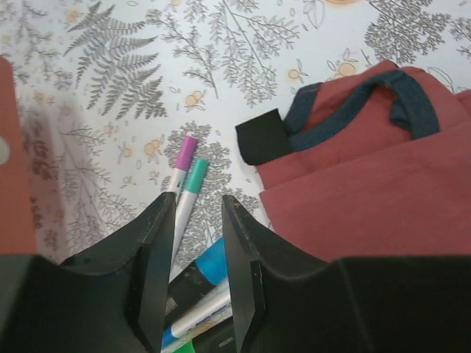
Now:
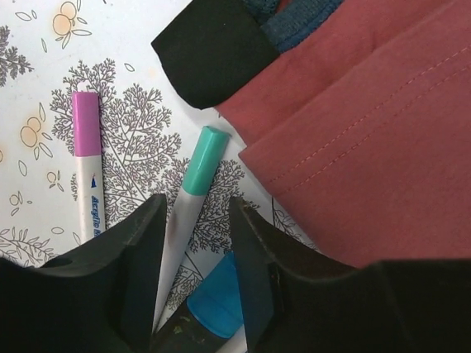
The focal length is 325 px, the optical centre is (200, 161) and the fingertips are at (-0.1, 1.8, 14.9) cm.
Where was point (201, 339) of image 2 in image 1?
[199, 281]
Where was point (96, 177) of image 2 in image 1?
[180, 182]
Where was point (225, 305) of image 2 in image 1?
[215, 261]
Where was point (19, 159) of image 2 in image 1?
[138, 159]
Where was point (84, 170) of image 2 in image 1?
[176, 176]
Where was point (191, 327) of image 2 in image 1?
[194, 273]
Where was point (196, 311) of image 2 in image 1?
[199, 265]
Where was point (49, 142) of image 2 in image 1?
[159, 155]
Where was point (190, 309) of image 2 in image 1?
[198, 263]
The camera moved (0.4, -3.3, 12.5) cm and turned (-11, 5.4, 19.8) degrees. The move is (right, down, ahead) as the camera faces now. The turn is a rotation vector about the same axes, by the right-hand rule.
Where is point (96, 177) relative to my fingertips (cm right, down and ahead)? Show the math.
Match in image 1: (180, 182)
Lens distortion: small
Without the rotation = (180, 182) rotated by (11, -5.4, -19.8) degrees = (147, 131)
Disparity in x = 147 - 96 = 51 px
Pixels from centre = 147 - 200 = -53 px
Depth = (focal length * move right - pixels from centre * move ahead) / disparity = (325 * 0.4 - (-53) * 12.5) / 51 = (130 - (-662.5)) / 51 = 792.5 / 51 = 15.5 cm
Right of the camera = (x - centre x) * depth / focal length = (96 - 200) * 15.5 / 325 = -5.0 cm
Down from the camera = (y - centre y) * depth / focal length = (177 - 161) * 15.5 / 325 = 0.8 cm
From the fingertips = (right, down, depth) - fingertips = (-5.0, 0.8, 15.5) - (-0.1, 1.8, 14.9) = (-4.9, -1.0, 0.6) cm
Is that point where the fingertips would close? maybe
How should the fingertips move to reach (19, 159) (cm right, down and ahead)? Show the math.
Match in image 1: (138, 159)
Lens distortion: small
Without the rotation = (138, 159) rotated by (11, -5.4, -19.8) degrees = (97, 124)
Disparity in x = 97 - 19 = 78 px
Pixels from centre = 97 - 200 = -103 px
Depth = (focal length * move right - pixels from centre * move ahead) / disparity = (325 * 0.4 - (-103) * 12.5) / 78 = (130 - (-1287.5)) / 78 = 1417.5 / 78 = 18.2 cm
Right of the camera ≈ -10.3 cm
Down from the camera ≈ -0.1 cm
From the fingertips = (right, down, depth) - fingertips = (-10.3, -0.1, 18.2) - (-0.1, 1.8, 14.9) = (-10.2, -1.9, 3.3) cm
Is that point where the fingertips would close? no
